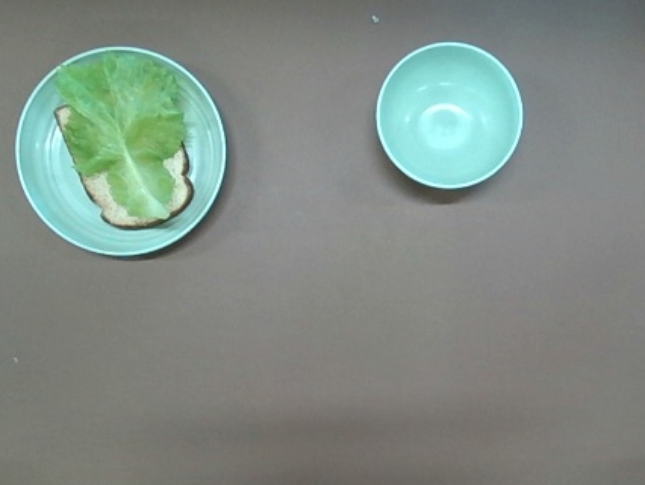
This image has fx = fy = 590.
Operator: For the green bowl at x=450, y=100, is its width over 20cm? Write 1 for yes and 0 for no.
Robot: 0
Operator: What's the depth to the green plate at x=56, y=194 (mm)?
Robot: Approx. 568mm
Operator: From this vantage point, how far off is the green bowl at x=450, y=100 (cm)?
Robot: Approx. 57.4cm
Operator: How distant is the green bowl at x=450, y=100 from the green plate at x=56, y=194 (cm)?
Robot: Approx. 39.5cm
